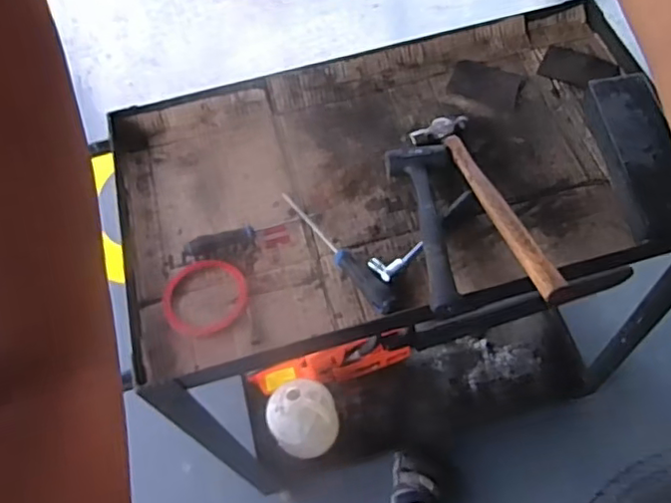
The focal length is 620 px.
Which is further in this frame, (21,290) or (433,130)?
(433,130)

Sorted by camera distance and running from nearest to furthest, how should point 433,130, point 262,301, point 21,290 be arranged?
1. point 21,290
2. point 262,301
3. point 433,130

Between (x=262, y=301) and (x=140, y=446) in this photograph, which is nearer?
(x=262, y=301)

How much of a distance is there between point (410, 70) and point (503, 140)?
19.8 centimetres

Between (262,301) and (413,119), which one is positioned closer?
(262,301)

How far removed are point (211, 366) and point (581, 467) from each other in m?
1.011

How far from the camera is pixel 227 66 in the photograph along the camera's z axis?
221.1cm

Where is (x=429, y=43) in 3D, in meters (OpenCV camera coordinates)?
(0.153, -0.341, 0.993)

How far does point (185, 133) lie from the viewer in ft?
3.265

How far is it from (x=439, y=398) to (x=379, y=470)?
22.1 centimetres

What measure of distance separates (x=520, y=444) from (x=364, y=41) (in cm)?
154.1

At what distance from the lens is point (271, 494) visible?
1.506 meters

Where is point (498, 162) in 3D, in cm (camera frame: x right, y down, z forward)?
(24.7, -13.5, 92.4)

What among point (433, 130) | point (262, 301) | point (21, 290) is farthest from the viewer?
point (433, 130)

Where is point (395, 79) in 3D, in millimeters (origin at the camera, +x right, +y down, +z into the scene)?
(98, -281, 992)

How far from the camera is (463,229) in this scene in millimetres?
844

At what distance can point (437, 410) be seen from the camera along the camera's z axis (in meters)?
1.487

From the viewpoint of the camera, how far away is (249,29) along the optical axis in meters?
2.280

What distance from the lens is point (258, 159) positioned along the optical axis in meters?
0.963

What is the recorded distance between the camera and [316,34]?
228.8 centimetres

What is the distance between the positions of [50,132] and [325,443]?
3.956ft

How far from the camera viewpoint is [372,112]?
0.971 meters

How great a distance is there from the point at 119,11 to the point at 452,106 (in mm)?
1874
